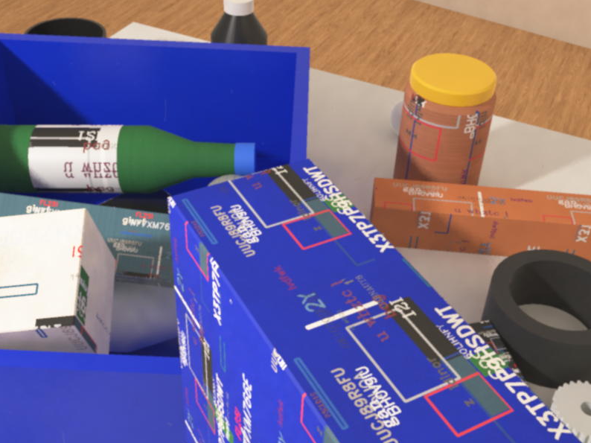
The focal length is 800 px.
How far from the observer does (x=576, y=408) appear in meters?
0.553

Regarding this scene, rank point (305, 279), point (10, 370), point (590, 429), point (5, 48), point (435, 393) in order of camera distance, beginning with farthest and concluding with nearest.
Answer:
point (5, 48)
point (590, 429)
point (10, 370)
point (305, 279)
point (435, 393)

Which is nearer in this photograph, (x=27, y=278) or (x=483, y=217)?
(x=27, y=278)

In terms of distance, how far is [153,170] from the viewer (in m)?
0.687

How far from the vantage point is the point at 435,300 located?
0.769 ft

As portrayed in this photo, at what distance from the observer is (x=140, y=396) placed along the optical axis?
0.449 metres

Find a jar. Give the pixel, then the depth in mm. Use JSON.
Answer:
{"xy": [445, 120], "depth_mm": 690}

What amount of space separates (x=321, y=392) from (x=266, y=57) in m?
0.573

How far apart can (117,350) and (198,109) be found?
286 mm

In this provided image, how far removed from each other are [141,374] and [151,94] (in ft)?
1.300

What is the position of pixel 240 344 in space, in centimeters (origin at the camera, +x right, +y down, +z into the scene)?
(-1.7, 3.7, 24.2)

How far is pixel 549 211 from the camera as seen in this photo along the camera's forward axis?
0.692m

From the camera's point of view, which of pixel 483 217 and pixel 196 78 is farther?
pixel 196 78

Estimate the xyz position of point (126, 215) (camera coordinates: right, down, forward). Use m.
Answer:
(-0.115, -0.004, 0.548)

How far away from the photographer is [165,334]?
0.580 meters

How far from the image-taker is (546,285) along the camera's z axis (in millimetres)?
650

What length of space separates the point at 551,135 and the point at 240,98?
0.346 meters

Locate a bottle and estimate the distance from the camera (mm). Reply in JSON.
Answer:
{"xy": [109, 158], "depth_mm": 682}

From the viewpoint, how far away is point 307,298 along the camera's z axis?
0.766 feet
